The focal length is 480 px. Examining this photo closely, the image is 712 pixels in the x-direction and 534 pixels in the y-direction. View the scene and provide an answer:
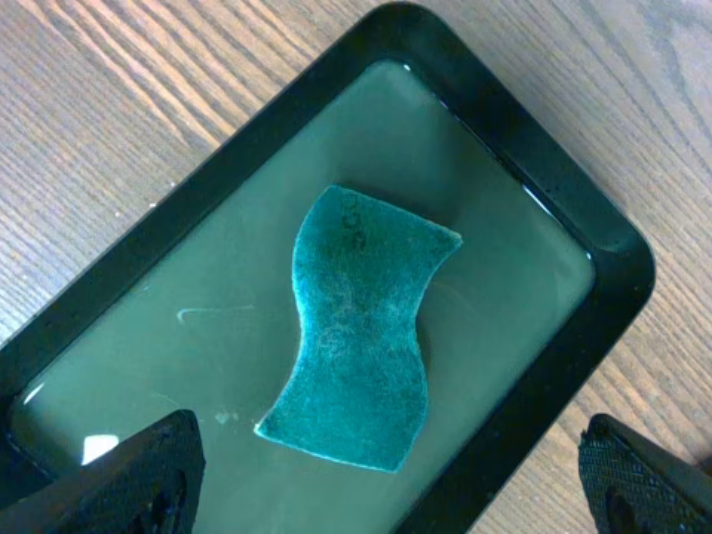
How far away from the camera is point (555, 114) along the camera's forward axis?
26.4 centimetres

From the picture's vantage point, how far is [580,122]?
266 millimetres

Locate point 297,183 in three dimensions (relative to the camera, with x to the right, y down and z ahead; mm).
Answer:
(-28, -41, 240)

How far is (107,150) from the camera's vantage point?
0.230m

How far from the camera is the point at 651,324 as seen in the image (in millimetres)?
266

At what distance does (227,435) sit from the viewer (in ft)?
0.747

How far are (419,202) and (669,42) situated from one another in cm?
19.2

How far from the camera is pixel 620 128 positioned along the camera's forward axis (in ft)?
0.886

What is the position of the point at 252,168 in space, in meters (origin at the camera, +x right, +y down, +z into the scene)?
(-0.048, -0.047, 0.232)

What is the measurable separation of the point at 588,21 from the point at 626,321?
0.177 metres

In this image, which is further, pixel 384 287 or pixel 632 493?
pixel 384 287

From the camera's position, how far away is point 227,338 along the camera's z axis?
23.0cm

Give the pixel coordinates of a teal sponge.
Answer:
[361,330]

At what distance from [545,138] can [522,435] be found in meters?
0.140

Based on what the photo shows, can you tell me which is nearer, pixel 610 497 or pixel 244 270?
pixel 610 497

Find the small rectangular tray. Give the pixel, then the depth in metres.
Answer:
[611,258], 0.244 metres

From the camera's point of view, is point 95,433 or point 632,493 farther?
point 95,433

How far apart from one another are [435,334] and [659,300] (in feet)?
0.455

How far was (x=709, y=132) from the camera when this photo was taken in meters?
0.279
